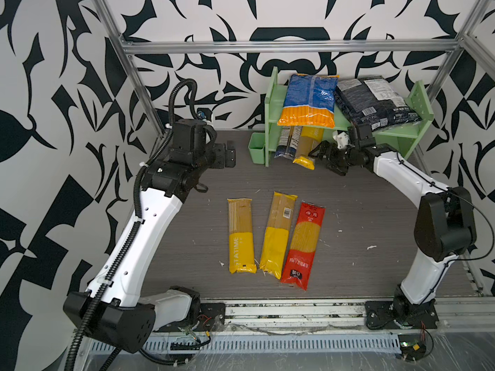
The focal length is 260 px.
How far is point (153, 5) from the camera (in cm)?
85.6
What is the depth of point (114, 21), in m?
0.89
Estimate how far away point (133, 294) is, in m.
0.41
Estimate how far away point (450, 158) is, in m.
1.01
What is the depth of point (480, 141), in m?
0.86
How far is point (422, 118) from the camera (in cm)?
83.9
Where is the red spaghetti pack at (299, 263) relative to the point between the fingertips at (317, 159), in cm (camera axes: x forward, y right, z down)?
-10.5, -7.3, 32.2
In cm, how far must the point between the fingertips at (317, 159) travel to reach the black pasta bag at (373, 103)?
25.9
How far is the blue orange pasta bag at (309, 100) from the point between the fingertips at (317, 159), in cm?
20.9
